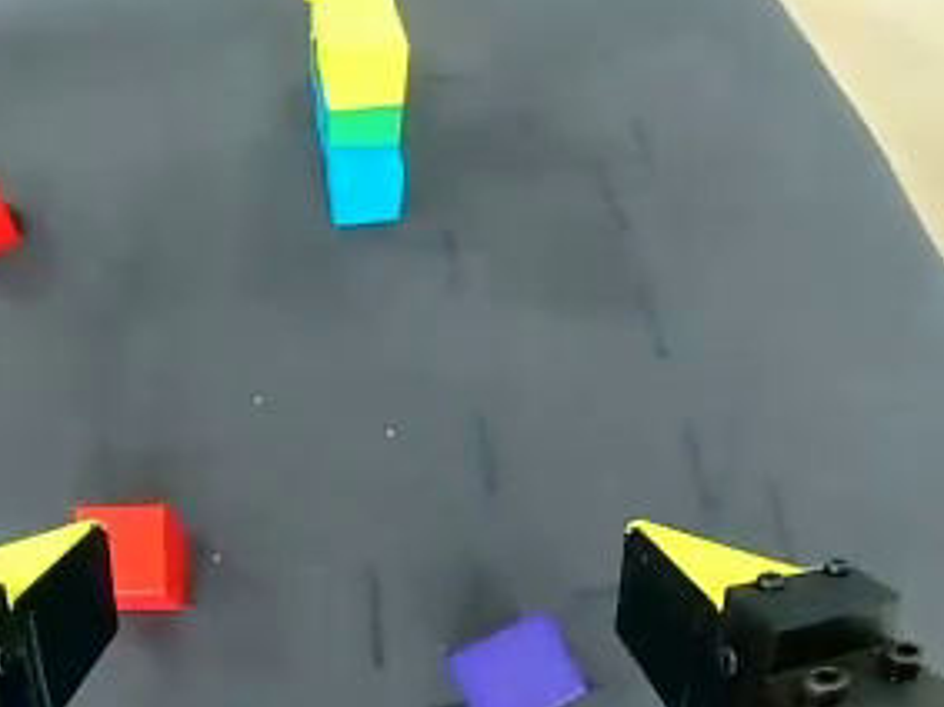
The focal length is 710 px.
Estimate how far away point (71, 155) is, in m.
0.33
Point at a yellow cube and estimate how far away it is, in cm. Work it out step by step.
Pixel: (358, 41)
Opposite edges: (316, 44), (405, 35)
Size in the image = √((405 - 316)² + (44 - 35)²) = 89 px
True size ≈ 3.3 cm
Depth = focal length × true size / size in the image = 710 × 3.3 / 89 = 26.3 cm
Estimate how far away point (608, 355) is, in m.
0.28
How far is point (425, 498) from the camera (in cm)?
24.3
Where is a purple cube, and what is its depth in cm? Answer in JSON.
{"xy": [522, 675], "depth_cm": 18.0}
